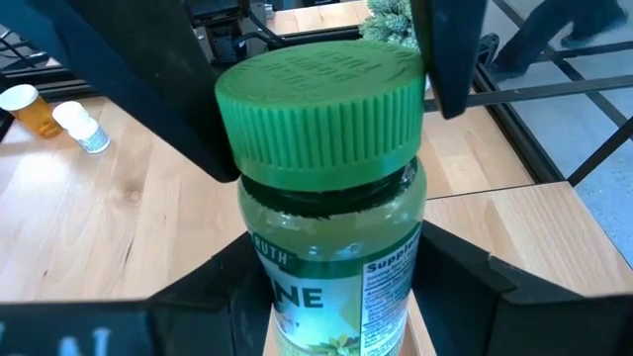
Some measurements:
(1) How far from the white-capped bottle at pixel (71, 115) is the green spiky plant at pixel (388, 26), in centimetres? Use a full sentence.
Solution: A string stretched from the green spiky plant at pixel (388, 26) to the white-capped bottle at pixel (71, 115) would measure 41.3 centimetres.
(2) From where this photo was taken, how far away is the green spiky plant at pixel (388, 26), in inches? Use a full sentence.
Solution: Relative to the camera, the green spiky plant at pixel (388, 26) sits at a depth of 15.2 inches.
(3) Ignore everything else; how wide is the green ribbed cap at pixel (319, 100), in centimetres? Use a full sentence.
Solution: The real width of the green ribbed cap at pixel (319, 100) is roughly 3.9 centimetres.
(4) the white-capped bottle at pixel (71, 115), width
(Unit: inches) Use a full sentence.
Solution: Measured across, the white-capped bottle at pixel (71, 115) comes to 1.3 inches.
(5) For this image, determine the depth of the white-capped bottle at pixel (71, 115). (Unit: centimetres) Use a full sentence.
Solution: Seen from the camera, the white-capped bottle at pixel (71, 115) lies at a depth of 40.2 centimetres.
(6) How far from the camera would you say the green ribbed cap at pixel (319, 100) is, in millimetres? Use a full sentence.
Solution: In camera coordinates, the green ribbed cap at pixel (319, 100) has a depth of 53 millimetres.
